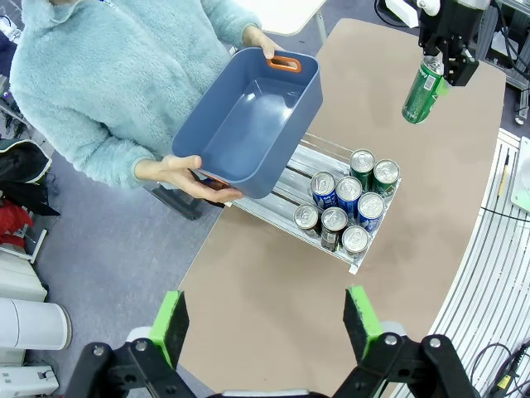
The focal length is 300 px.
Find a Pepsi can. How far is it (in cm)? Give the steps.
Position in the image: (323, 182)
Edges: (312, 191), (335, 189)
Apparent size = √((335 − 312)² + (191 − 189)²) = 23 px
Real size ≈ 4.6 cm
Distance from the camera = focal length × real size ÷ apparent size = 300 × 4.6 ÷ 23 = 60.0 cm
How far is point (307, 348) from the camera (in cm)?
62.2
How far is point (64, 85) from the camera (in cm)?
42.6
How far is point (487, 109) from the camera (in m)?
0.651
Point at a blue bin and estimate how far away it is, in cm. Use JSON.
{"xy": [245, 128], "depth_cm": 61.2}
